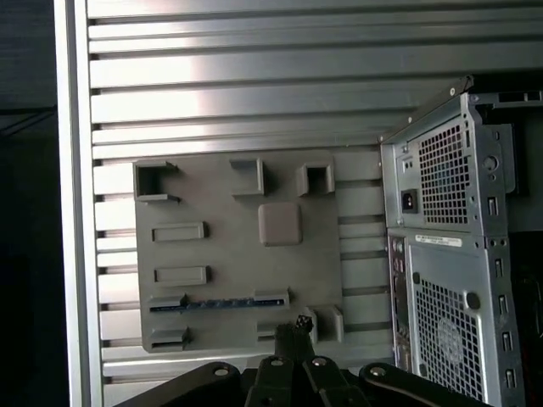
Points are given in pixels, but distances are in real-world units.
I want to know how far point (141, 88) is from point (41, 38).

1231mm

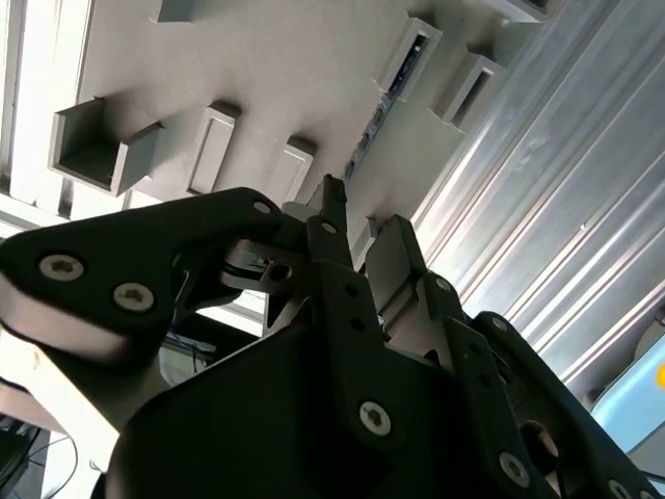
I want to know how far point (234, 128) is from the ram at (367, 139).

78mm

